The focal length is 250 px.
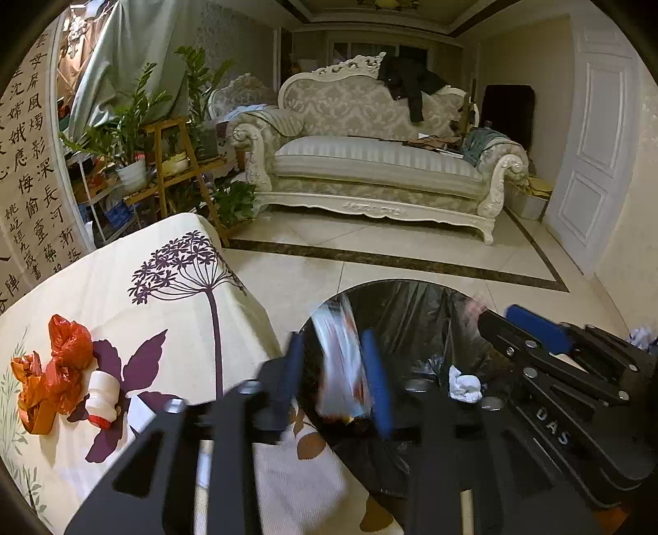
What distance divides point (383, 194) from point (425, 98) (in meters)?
0.968

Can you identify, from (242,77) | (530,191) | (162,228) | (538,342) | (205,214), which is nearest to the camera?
(538,342)

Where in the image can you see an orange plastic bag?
(54,370)

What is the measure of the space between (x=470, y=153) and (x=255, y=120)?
53.06 inches

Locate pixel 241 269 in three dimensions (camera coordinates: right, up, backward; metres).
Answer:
(-0.451, 0.036, -1.203)

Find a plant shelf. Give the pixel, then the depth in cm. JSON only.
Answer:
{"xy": [162, 182], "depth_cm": 87.9}

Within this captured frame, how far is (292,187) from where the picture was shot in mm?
1455

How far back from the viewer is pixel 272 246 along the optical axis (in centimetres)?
135.2

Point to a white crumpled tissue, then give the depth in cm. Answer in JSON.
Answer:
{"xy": [464, 382], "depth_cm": 25.5}

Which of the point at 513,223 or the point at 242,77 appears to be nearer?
the point at 513,223

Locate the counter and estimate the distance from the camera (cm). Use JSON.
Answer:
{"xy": [123, 288], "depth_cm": 20.4}

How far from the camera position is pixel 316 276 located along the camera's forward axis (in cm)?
118.3

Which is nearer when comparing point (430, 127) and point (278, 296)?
point (278, 296)

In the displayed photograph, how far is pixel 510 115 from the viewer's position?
7.029 ft

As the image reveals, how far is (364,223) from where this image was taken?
1556mm

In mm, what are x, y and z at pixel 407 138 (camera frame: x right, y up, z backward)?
(567, 1036, -1631)

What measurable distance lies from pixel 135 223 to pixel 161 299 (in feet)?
4.479

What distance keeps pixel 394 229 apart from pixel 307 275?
2.195 ft

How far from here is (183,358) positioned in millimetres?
153

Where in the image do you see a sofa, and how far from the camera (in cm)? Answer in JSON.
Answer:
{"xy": [370, 156], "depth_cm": 127.3}

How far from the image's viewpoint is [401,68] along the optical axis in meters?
1.377

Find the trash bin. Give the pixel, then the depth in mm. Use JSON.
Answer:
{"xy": [411, 296], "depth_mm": 331}

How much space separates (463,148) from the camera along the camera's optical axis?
4.511ft
